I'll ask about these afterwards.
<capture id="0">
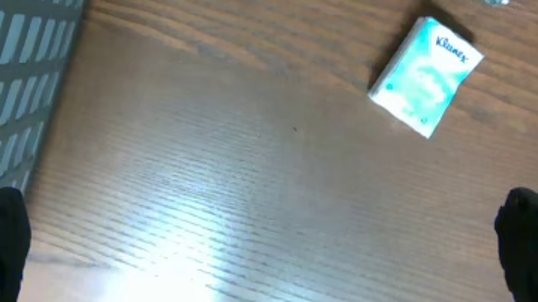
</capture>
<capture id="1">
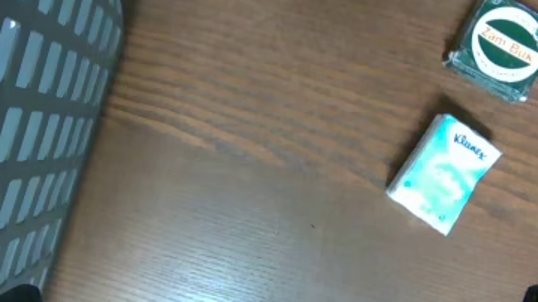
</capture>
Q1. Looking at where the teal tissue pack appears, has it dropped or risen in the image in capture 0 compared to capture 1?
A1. risen

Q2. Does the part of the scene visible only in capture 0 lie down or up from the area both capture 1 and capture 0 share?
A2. down

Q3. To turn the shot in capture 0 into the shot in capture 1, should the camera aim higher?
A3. yes

